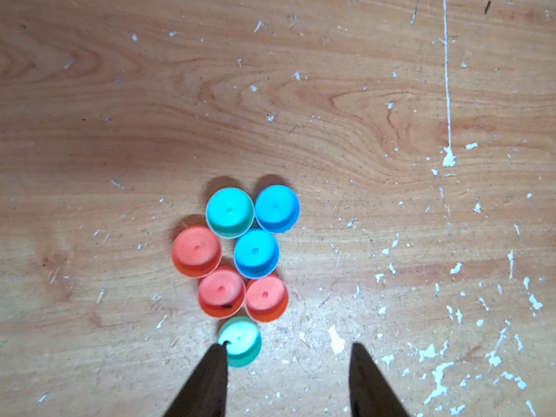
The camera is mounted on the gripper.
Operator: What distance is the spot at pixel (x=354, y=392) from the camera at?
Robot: I'd estimate 89mm.
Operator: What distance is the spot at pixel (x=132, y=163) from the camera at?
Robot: I'd estimate 157mm.
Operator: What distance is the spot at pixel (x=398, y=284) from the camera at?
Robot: I'd estimate 209mm.
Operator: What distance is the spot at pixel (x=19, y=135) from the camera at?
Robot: I'd estimate 143mm.
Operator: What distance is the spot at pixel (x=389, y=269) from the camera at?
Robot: I'd estimate 206mm.
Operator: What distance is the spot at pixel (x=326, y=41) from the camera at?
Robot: I'd estimate 172mm.
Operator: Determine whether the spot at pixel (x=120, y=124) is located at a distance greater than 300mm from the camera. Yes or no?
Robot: No.
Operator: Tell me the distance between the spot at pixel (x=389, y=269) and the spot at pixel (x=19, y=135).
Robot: They're about 220mm apart.
